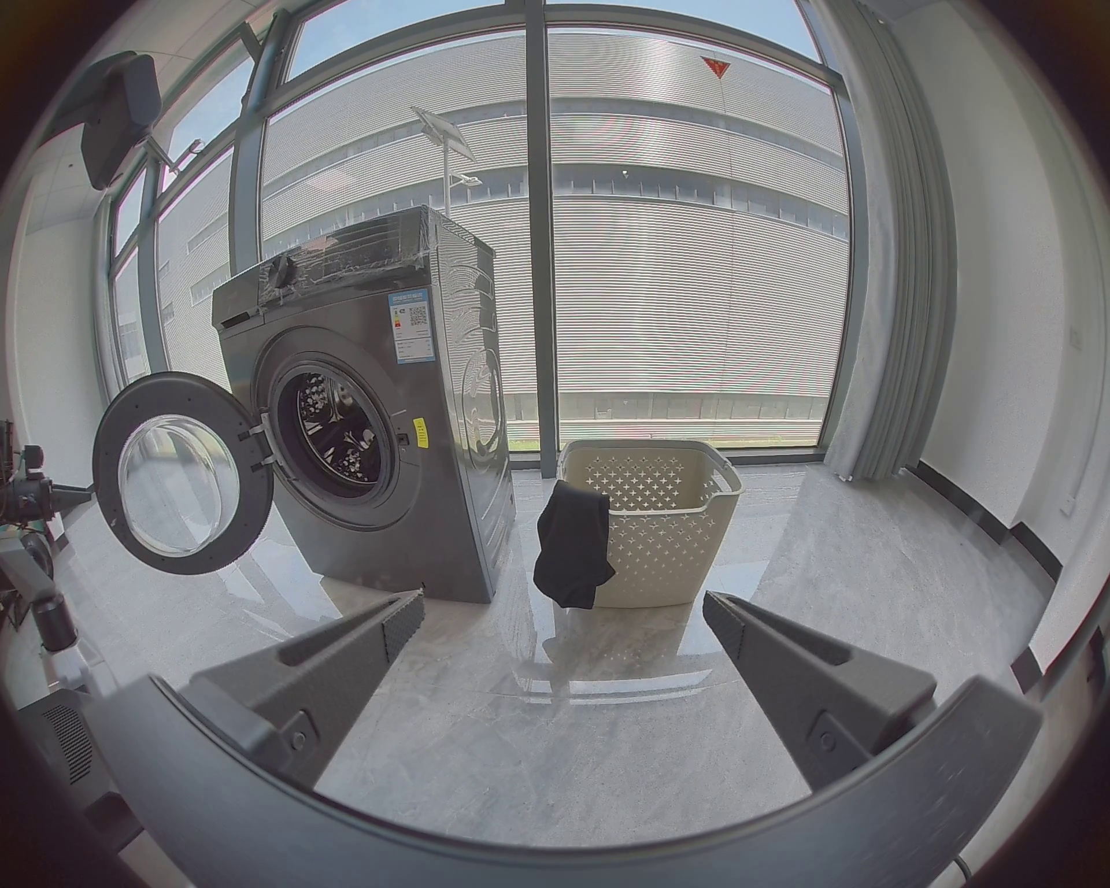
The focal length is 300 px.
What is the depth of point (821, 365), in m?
1.141
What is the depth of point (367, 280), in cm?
37.8
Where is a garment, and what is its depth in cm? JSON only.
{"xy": [571, 545], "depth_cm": 53.9}
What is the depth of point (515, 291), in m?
1.059
